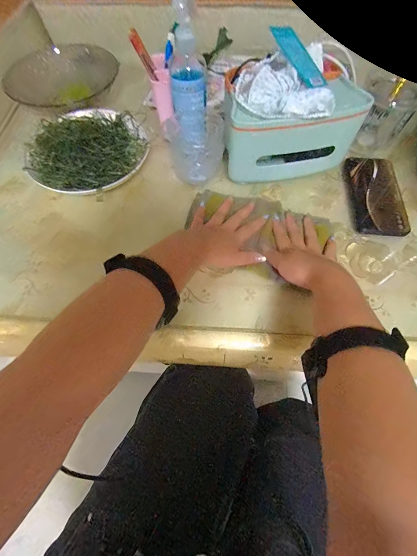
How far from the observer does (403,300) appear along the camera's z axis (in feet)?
1.204

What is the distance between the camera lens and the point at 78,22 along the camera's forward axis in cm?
94.7

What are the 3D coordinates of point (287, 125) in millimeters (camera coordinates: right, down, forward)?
(104, -202, 351)

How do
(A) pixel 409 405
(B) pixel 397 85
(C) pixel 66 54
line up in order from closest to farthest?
1. (A) pixel 409 405
2. (B) pixel 397 85
3. (C) pixel 66 54

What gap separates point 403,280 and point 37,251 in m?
0.541

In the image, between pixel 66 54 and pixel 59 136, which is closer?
pixel 59 136

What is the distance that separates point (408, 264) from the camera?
387 mm

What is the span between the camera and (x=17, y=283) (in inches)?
14.94

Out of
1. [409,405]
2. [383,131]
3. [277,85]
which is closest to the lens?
[409,405]

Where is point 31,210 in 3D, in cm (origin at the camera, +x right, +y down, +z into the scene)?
(-29.3, -11.1, 44.0)

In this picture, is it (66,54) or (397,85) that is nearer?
(397,85)

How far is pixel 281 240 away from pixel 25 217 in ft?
1.342

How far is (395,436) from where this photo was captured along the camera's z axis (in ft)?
0.567

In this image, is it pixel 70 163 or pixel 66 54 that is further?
pixel 66 54

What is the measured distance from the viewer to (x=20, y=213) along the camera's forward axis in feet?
1.433

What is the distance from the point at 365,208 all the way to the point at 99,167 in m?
0.430

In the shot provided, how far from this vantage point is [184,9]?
0.318 m

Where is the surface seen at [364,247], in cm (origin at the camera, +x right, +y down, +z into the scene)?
(23.7, -4.6, 40.3)

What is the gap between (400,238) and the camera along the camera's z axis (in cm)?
40.2

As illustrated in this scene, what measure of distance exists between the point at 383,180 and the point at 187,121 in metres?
0.338

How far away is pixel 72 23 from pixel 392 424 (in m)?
1.401

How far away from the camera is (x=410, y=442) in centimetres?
16.8

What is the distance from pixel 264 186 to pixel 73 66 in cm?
53.0
